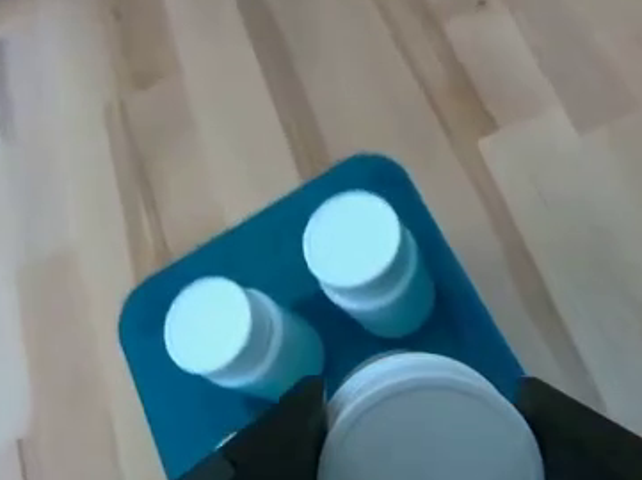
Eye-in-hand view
**Question:** Give me the direct distance from the round cap at column 351, row 240 to the white bottle cap at column 429, row 472.
a: 414 mm
b: 225 mm
c: 123 mm
**Answer:** c

**Question:** Which has the larger distance to the camera, the white bottle cap at column 429, row 472 or the round cap at column 351, row 240?
a: the round cap
b: the white bottle cap
**Answer:** a

**Question:** Judging by the image, how wide do you think the round cap at column 351, row 240 is?
a: 8 mm
b: 22 mm
c: 35 mm
d: 14 mm
**Answer:** c

